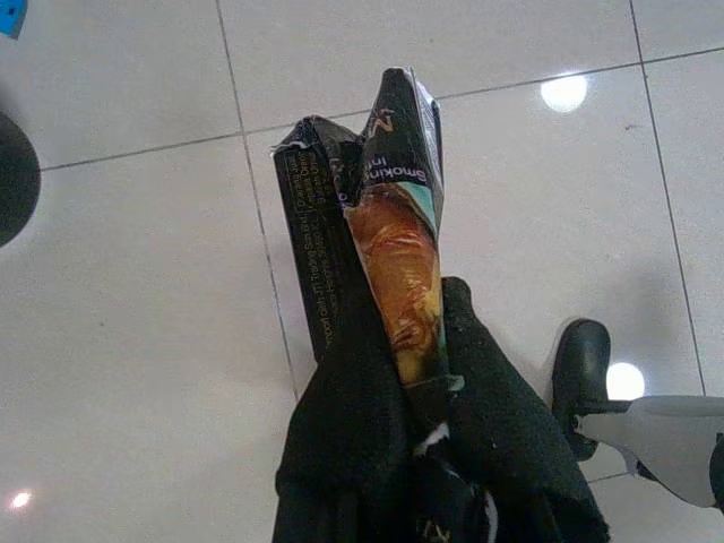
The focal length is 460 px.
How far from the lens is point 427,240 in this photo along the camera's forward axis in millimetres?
76

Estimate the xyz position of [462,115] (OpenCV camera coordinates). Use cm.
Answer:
(13.1, -21.1, 61.2)

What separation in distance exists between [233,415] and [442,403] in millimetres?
589

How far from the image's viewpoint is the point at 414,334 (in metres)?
0.07

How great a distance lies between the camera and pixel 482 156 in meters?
0.61

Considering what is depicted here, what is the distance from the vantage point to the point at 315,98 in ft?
1.95

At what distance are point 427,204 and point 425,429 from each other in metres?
0.04

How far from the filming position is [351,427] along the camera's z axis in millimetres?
60

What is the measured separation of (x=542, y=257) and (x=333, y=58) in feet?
1.26

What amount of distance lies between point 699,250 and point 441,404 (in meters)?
0.74

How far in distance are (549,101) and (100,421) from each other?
0.73 m

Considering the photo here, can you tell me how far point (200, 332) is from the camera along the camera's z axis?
0.59 m

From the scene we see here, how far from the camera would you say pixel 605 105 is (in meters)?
0.63

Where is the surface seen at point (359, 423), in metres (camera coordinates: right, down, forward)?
(-0.001, 0.020, 0.060)

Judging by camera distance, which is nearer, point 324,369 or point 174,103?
point 324,369

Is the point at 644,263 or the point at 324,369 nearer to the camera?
the point at 324,369

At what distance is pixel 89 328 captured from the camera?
58.4 cm

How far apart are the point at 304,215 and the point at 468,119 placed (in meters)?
0.54

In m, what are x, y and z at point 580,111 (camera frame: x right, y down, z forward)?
(0.298, -0.223, 0.625)

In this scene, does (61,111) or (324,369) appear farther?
(61,111)

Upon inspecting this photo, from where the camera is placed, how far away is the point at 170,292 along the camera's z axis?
58.8 centimetres
